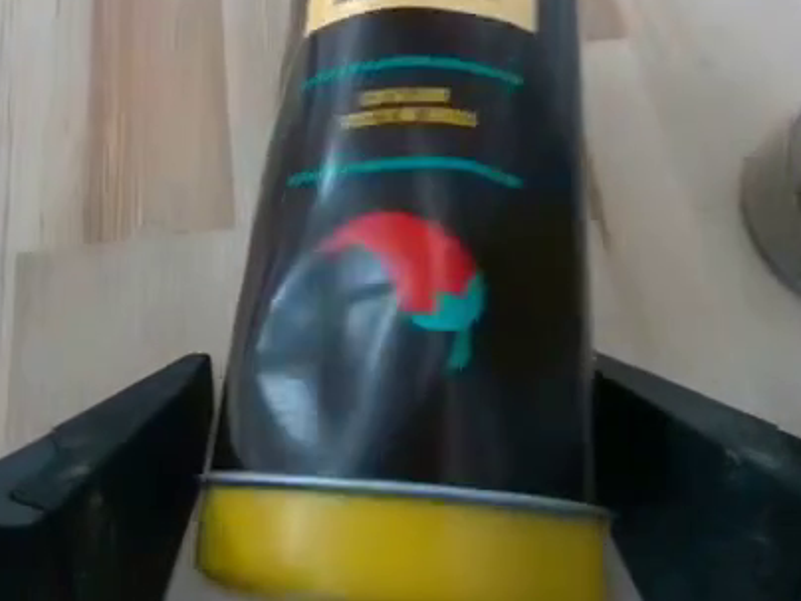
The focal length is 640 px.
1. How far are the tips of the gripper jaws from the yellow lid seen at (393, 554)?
49 millimeters.
